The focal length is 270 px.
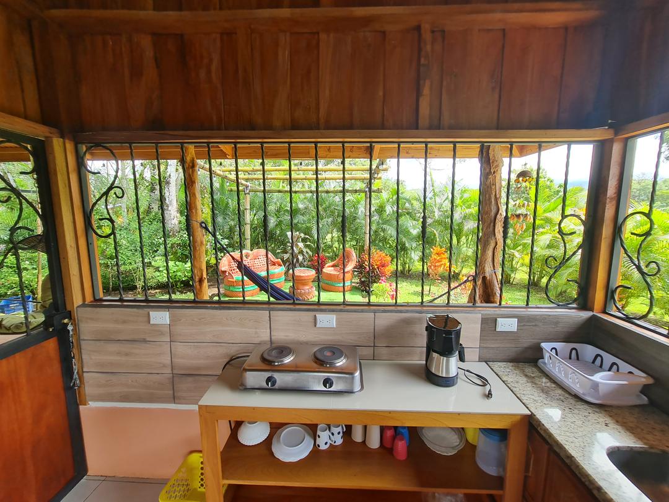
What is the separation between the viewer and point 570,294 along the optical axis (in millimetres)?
5082

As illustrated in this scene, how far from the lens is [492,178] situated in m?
2.40

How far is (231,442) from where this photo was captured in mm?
1222

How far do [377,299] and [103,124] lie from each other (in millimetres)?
4518

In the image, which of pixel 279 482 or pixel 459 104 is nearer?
pixel 279 482

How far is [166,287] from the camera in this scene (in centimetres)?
593

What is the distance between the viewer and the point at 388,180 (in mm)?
7336

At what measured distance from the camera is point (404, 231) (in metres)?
6.49

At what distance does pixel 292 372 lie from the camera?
42.9 inches

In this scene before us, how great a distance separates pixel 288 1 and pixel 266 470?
1.98 metres

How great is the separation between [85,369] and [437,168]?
329 inches

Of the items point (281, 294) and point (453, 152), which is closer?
point (453, 152)

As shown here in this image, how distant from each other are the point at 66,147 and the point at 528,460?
7.85 feet

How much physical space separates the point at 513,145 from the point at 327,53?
3.31 feet

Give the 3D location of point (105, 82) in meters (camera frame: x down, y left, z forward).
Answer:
(-0.82, 1.12, 1.32)

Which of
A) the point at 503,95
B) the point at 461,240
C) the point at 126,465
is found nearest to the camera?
the point at 503,95

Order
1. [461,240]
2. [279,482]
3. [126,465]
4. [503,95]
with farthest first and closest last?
[461,240] > [126,465] > [503,95] > [279,482]

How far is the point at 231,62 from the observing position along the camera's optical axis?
129cm

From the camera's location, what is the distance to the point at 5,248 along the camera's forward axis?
3.96 ft

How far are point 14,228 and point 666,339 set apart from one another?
2678mm

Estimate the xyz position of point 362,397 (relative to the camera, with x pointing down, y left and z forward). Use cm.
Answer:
(58, -11, 106)

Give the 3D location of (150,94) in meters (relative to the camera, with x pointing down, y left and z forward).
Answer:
(-0.76, 0.90, 1.32)
